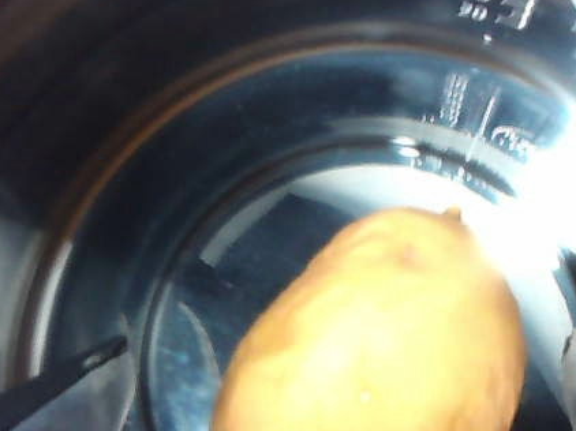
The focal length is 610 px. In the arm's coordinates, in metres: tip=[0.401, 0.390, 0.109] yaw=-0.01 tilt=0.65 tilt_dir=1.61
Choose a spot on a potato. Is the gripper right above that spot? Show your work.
Potato: pixel (370, 393)
Spot straight below the gripper: (348, 352)
Gap right in the picture ≈ 0.004 m
Gap up in the picture ≈ -0.010 m
Picture right, in the arm's axes = (cos(yaw), sin(yaw)) = (cos(-0.01), sin(-0.01)) = (1.000, -0.010)
Picture up, in the arm's axes = (-sin(yaw), cos(yaw)) = (0.010, 1.000)
Move = gap right * picture right + gap up * picture up = 0.004 * (1.000, -0.010) + (-0.010) * (0.010, 1.000) = (0.004, -0.010) m
Target = tip + move = (0.401, 0.390) + (0.004, -0.010) = (0.405, 0.380) m
Length of the move = sqrt(0.004^2 + (-0.010)^2) = 0.011 m
Lined up (within 0.02 m)? 0.011 < 0.02, so yes
